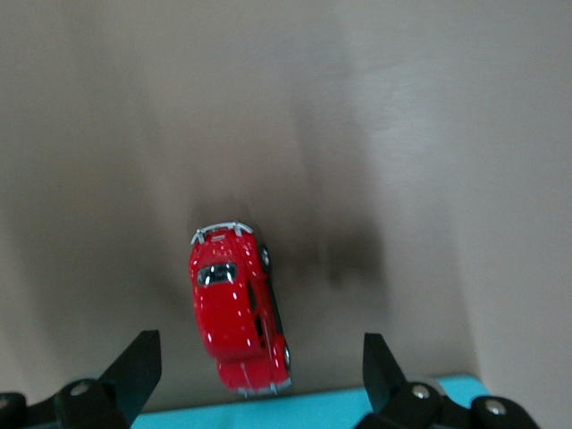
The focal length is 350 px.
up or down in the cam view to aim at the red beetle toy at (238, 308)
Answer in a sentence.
Nudge it up.

